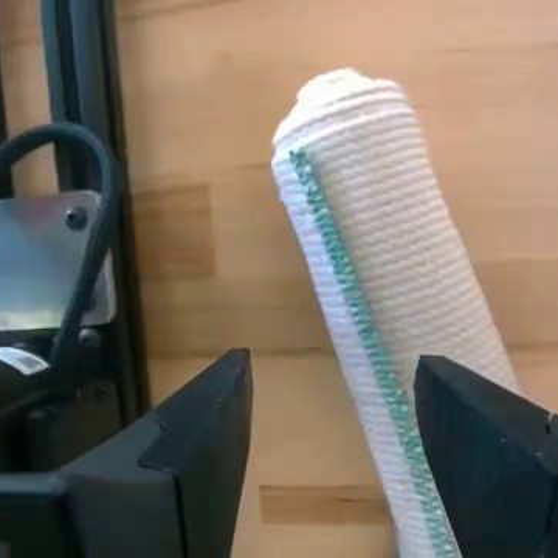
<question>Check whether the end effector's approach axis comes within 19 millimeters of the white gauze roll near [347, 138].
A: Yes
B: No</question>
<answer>B</answer>
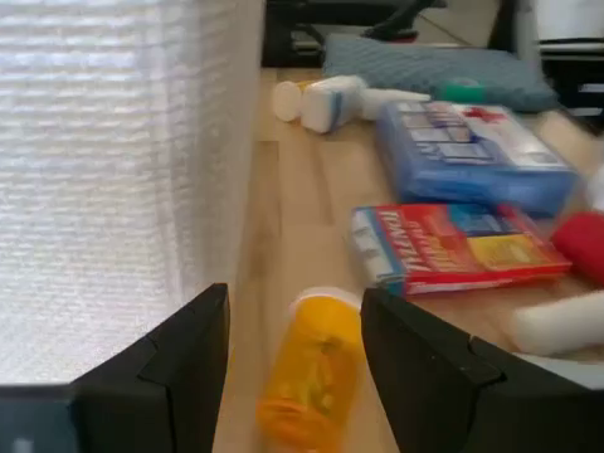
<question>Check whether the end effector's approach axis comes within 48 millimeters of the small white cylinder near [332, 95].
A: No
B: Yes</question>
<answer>A</answer>
